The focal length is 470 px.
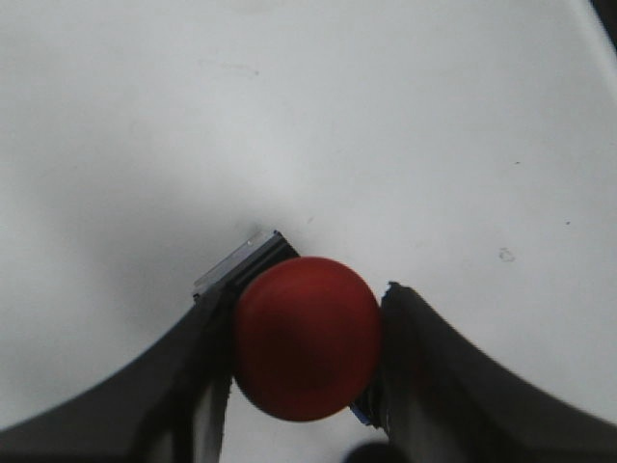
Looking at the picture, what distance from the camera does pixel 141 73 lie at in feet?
0.621

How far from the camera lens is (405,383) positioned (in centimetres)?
10.2

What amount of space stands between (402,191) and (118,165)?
0.408 feet

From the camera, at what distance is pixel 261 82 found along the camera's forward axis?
0.665ft

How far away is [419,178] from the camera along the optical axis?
22.4cm

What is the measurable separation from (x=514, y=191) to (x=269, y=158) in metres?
0.125

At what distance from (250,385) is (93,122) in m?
0.127

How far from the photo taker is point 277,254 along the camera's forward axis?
154mm

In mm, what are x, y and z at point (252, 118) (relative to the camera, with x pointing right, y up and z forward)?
(-24, 39, 202)

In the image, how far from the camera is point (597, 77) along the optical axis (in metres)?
0.250

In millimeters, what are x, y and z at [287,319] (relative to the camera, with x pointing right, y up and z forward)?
(-5, -25, 109)

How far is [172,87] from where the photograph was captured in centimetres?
19.3

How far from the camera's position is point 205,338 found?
9.4 cm

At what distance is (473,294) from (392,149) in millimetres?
82

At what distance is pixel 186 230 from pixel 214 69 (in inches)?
2.65

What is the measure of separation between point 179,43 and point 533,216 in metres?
0.187

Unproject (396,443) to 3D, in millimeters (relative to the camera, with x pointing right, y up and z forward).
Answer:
(20, -53, 108)

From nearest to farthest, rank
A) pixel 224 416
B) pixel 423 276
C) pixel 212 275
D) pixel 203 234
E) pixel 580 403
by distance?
pixel 224 416 < pixel 212 275 < pixel 203 234 < pixel 423 276 < pixel 580 403

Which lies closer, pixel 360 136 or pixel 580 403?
pixel 360 136

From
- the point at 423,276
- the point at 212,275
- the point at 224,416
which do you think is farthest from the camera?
the point at 423,276

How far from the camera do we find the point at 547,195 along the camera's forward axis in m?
0.243

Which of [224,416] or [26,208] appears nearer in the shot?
[224,416]
